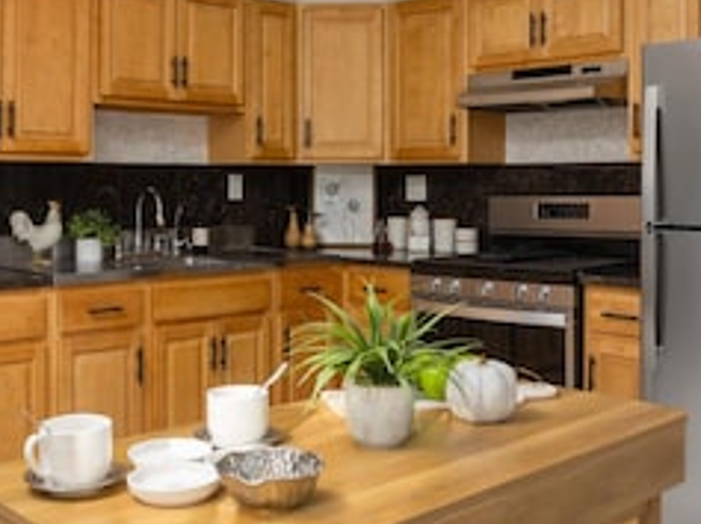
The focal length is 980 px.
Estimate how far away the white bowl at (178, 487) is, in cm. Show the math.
Edge pixels: (127, 491), (220, 480)
Real span ≈ 13.8 cm
Span in pixels = √((220 − 127)² + (491 − 480)²) = 94 px
Distance = focal length × real span ÷ span in pixels = 980 × 13.8 ÷ 94 = 143.9 cm
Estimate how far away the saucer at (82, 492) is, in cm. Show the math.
Edge pixels: (27, 487), (126, 480)
Real span ≈ 14.8 cm
Span in pixels = √((126 − 27)² + (487 − 480)²) = 99 px
Distance = focal length × real span ÷ span in pixels = 980 × 14.8 ÷ 99 = 146.5 cm
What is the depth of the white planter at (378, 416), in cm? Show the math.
Edge pixels: (343, 415), (414, 415)
Real span ≈ 12.6 cm
Span in pixels = 414 − 343 = 71 px
Distance = focal length × real span ÷ span in pixels = 980 × 12.6 ÷ 71 = 173.9 cm
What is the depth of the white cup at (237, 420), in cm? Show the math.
Edge pixels: (236, 383), (236, 449)
Real span ≈ 11.4 cm
Span in pixels = 449 − 383 = 66 px
Distance = focal length × real span ÷ span in pixels = 980 × 11.4 ÷ 66 = 169.3 cm
